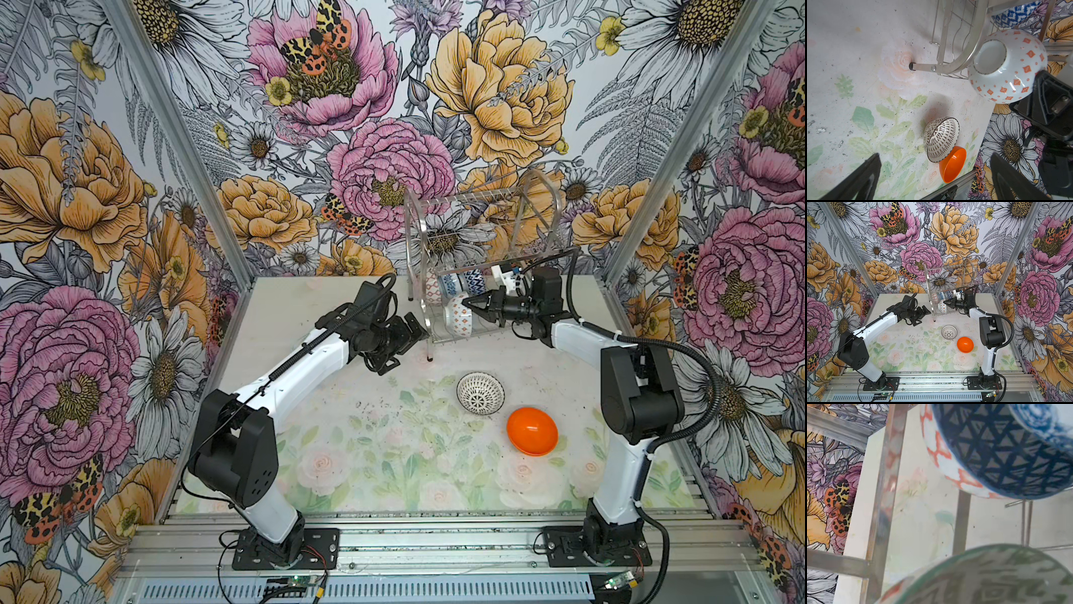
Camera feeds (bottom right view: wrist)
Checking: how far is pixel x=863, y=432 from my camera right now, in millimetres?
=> 756 millimetres.
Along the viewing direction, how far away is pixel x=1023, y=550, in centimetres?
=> 12.5 centimetres.
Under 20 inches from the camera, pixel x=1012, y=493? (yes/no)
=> Yes.
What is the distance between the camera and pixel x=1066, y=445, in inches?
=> 6.0 inches.
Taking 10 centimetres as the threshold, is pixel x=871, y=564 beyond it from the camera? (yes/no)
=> Yes.
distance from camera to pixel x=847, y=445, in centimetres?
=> 76.1 centimetres.
